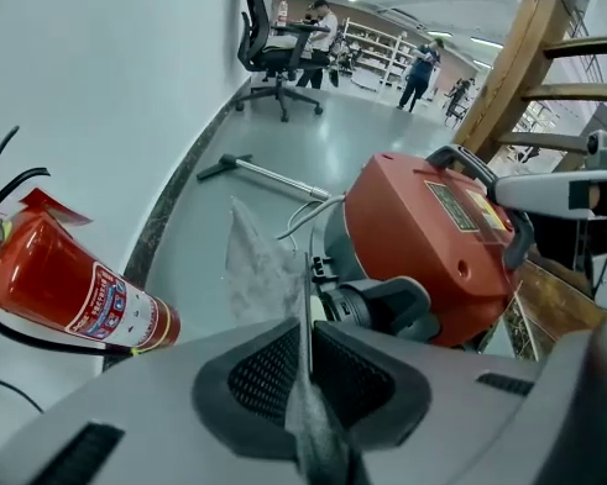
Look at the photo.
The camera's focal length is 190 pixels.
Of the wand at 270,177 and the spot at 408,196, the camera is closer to the spot at 408,196.
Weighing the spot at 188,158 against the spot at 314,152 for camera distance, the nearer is the spot at 188,158.
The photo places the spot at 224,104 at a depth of 98 cm.
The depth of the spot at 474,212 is 15 cm.
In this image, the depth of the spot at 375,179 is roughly 15 cm.
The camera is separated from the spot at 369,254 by 15 cm.
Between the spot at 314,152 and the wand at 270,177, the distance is 41 cm.
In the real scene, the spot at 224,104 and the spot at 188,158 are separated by 65 cm, point to point.
